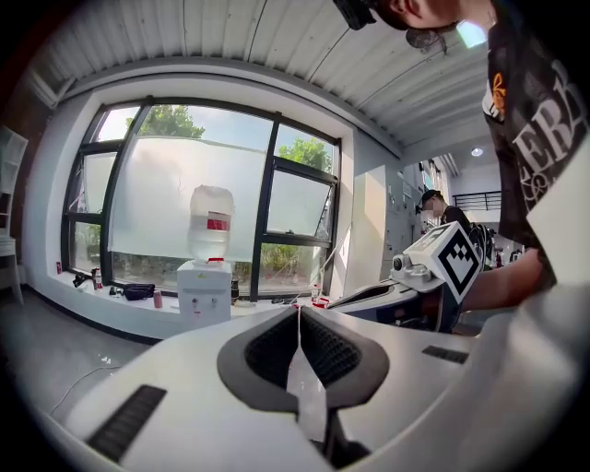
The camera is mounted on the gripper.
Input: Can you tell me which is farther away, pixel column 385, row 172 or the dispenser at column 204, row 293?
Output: Pixel column 385, row 172
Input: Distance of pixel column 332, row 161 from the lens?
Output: 1.82 meters
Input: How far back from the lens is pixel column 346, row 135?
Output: 1.67 meters
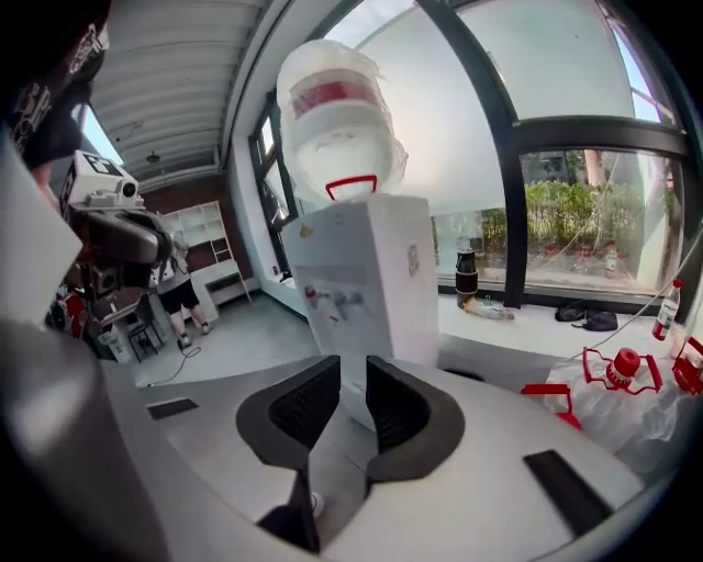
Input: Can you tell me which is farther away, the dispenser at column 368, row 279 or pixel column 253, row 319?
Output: Pixel column 253, row 319
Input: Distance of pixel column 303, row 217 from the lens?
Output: 0.32 meters
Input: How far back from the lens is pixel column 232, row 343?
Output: 1.47 meters
